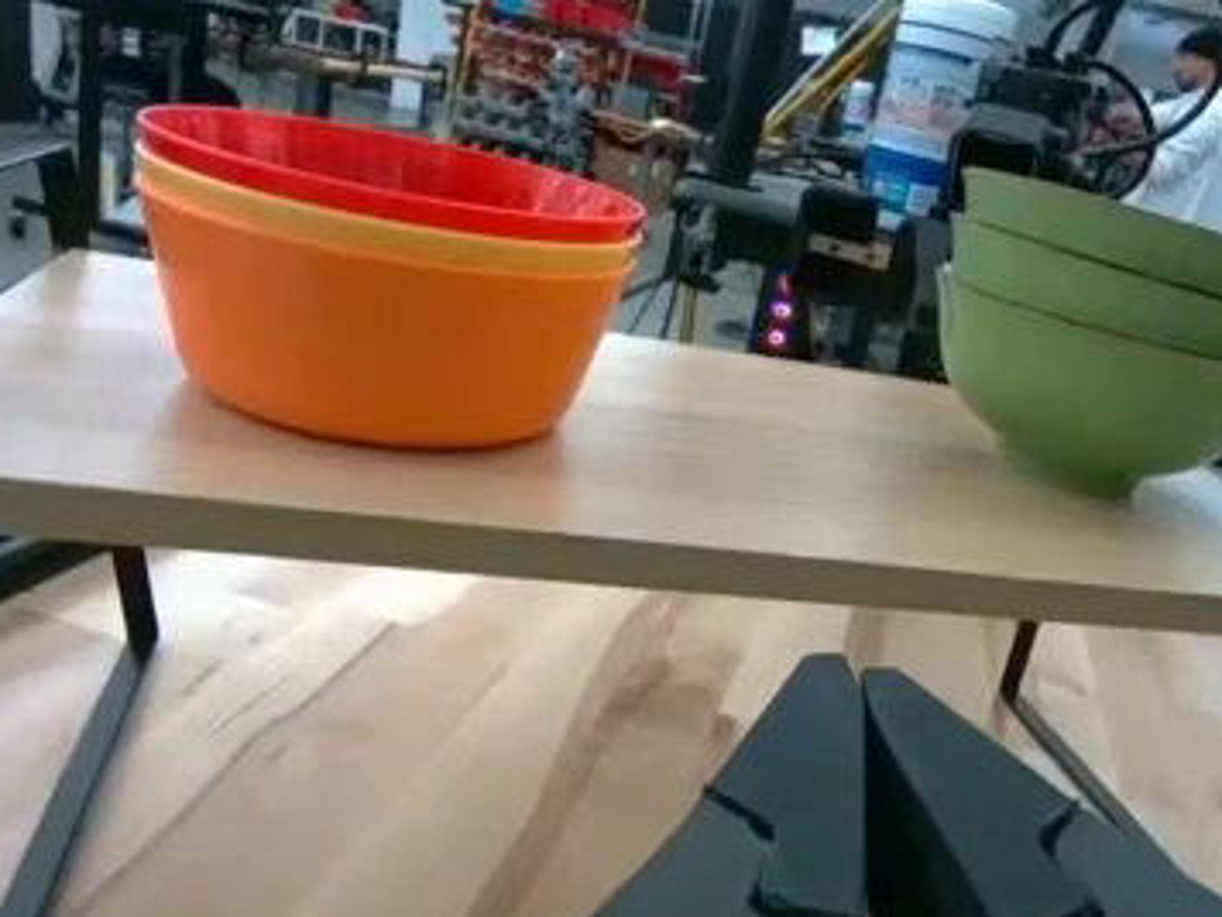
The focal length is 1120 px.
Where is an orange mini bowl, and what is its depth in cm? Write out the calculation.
Position in the image: (358, 348)
Edges: (164, 294), (587, 367)
Span in the image = √((587 − 164)² + (367 − 294)²) = 429 px
True span ≈ 9.9 cm
Distance from the camera = focal length × true span / span in the image = 1120 × 9.9 / 429 = 25.8 cm
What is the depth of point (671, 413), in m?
0.347
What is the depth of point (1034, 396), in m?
0.349
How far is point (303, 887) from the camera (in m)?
0.336
